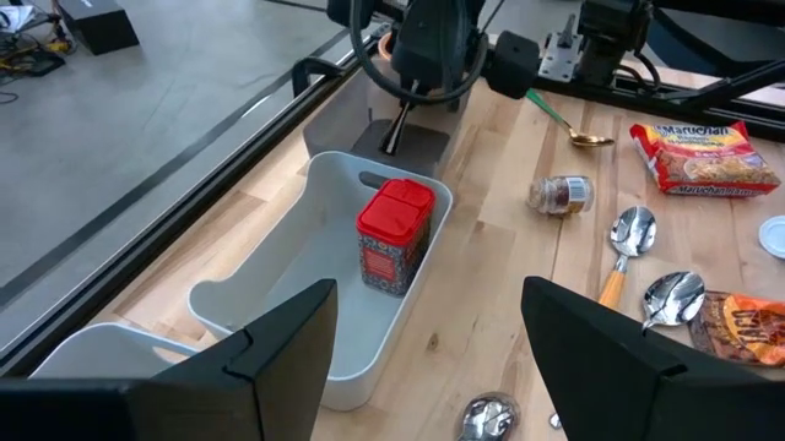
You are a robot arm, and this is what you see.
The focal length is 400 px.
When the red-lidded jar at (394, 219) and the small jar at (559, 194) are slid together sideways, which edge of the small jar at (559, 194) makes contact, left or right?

Left.

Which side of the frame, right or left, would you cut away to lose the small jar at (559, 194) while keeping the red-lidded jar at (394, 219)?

Right.

